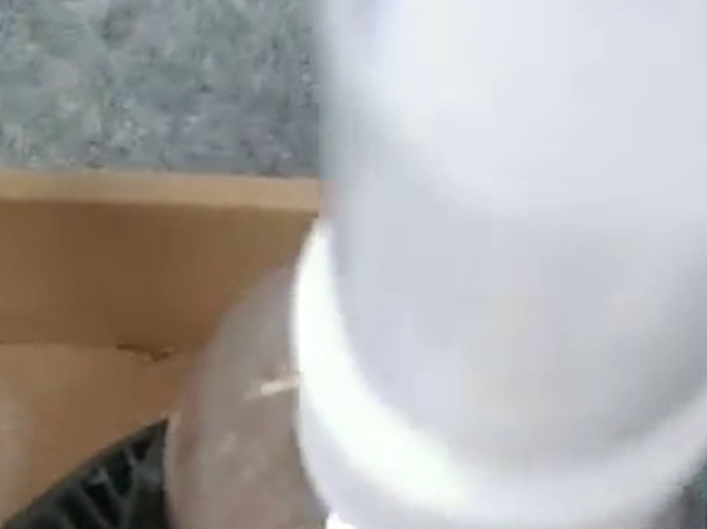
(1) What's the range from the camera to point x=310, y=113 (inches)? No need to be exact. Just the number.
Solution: 8
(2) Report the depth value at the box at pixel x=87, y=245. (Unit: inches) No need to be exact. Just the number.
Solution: 6
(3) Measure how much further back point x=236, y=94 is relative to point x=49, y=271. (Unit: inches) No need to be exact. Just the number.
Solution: 2
